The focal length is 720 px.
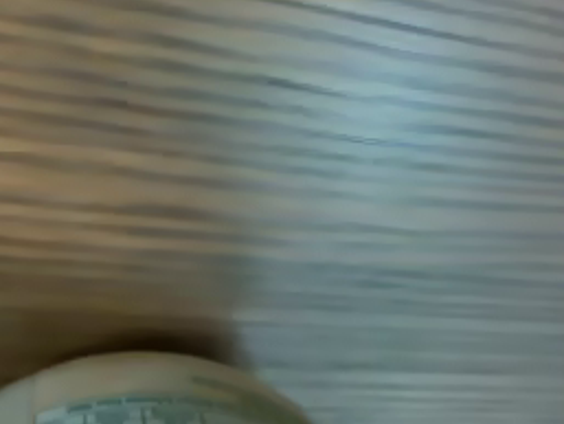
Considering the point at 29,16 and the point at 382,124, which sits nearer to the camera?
the point at 29,16

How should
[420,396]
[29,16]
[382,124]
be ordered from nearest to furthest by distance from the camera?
[29,16], [382,124], [420,396]

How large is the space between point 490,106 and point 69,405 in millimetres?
82

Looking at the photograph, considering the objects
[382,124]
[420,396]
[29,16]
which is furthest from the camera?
[420,396]

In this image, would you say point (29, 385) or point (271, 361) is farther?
point (271, 361)

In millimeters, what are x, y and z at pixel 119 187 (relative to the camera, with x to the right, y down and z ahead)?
(-23, -3, 98)

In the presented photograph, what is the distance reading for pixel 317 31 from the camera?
10.5cm

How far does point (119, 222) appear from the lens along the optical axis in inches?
3.94

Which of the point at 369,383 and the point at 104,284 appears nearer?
the point at 104,284

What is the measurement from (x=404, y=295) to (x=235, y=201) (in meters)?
0.039

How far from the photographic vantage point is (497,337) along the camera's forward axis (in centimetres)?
14.4

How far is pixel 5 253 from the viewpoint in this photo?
0.094 m

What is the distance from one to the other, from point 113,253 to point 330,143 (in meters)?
0.037

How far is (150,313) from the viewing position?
107 mm

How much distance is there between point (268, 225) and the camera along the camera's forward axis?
112 millimetres

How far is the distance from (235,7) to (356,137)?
2.8 centimetres

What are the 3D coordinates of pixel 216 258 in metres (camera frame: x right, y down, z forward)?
(-0.010, 0.007, 0.110)

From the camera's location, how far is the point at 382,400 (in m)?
0.137

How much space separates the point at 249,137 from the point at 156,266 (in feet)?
0.077

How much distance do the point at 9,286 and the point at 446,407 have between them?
9.1 centimetres

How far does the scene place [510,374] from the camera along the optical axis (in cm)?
15.0

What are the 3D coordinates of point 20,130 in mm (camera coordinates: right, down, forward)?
(-34, -11, 90)

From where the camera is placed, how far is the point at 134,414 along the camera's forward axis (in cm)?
8.1
